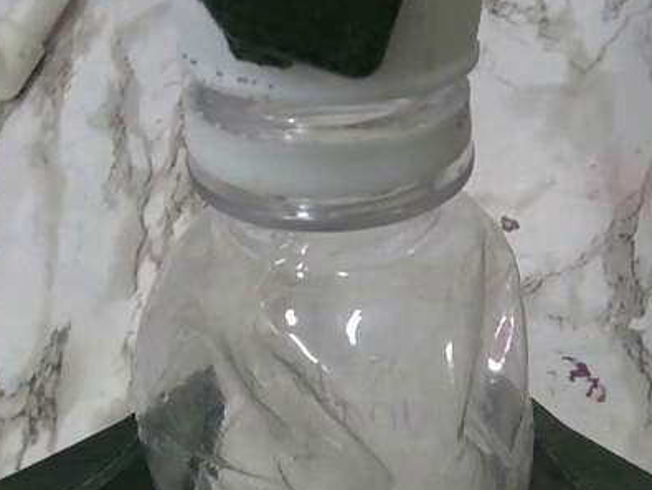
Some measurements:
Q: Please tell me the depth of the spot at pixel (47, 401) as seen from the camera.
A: About 37.5 cm
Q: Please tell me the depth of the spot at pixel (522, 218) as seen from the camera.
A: About 31.4 cm
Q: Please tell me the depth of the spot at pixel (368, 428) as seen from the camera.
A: About 7.6 cm
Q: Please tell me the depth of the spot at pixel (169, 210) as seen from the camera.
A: About 39.1 cm
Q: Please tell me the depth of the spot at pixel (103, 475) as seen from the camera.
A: About 8.8 cm
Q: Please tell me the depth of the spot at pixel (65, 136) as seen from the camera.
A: About 44.2 cm
